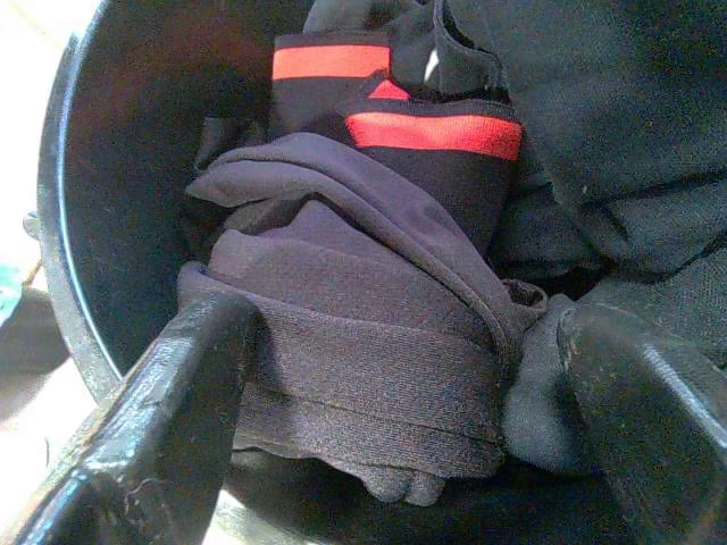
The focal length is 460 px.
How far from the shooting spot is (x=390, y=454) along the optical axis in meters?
0.09

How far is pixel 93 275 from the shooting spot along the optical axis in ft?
0.48

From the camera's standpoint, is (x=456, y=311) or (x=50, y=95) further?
(x=50, y=95)

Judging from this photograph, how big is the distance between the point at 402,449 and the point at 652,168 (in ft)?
0.34

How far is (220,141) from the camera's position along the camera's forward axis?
0.703 feet

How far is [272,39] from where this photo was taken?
0.764 ft

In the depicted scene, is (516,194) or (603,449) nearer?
(603,449)

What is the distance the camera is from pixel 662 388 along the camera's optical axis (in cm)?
6.6

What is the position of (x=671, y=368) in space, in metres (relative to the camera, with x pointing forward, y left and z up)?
(0.067, -0.044, -0.014)

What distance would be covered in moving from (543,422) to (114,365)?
0.11 m

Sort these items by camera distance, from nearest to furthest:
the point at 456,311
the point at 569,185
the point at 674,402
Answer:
the point at 674,402, the point at 456,311, the point at 569,185

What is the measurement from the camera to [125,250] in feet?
0.54

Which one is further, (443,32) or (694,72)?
(443,32)

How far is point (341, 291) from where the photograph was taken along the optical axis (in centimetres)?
10.2

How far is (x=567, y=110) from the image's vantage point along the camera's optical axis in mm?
132

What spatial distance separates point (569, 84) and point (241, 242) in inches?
3.95

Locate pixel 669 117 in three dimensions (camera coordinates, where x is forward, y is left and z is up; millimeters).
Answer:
(119, -78, 40)

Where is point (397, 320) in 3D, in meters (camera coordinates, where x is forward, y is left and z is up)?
(0.099, -0.006, -0.011)

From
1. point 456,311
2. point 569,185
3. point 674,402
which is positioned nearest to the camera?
point 674,402

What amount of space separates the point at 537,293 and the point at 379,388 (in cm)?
8.1

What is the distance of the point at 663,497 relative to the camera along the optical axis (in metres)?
0.07

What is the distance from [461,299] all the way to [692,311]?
3.02 inches

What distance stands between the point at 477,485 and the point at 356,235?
6.2 cm
